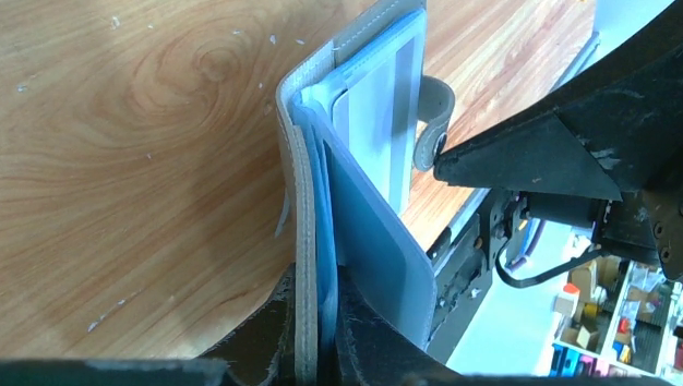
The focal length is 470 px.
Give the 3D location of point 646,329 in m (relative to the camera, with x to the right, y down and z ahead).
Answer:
(2.748, 1.239, 4.269)

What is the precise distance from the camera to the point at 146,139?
0.130 m

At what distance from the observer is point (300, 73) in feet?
0.417

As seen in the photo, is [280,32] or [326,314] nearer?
[326,314]

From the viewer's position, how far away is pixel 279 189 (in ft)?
0.587

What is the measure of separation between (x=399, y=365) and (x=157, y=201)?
9.2cm

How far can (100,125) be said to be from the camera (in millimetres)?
118

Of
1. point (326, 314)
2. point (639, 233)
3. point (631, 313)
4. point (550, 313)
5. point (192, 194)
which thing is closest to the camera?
point (326, 314)

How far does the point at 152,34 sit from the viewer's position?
0.125 metres

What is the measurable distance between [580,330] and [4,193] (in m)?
5.007

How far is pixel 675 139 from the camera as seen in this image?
157mm

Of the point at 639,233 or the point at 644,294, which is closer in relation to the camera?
the point at 639,233

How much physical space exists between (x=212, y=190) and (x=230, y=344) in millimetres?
78

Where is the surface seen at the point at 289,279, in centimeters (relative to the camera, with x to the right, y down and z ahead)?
(-1.4, 2.3, 12.2)

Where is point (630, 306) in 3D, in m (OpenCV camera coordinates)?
(2.737, 1.087, 4.505)

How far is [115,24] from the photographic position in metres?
0.117

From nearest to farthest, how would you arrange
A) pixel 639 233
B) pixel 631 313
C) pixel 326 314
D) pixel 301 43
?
pixel 326 314
pixel 301 43
pixel 639 233
pixel 631 313

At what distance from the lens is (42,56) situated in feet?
0.342

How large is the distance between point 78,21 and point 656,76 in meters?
0.154

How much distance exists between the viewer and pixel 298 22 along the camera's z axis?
170 millimetres

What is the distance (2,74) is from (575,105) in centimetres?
15.3

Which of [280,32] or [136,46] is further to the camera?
[280,32]

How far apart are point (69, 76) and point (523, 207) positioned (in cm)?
42.4
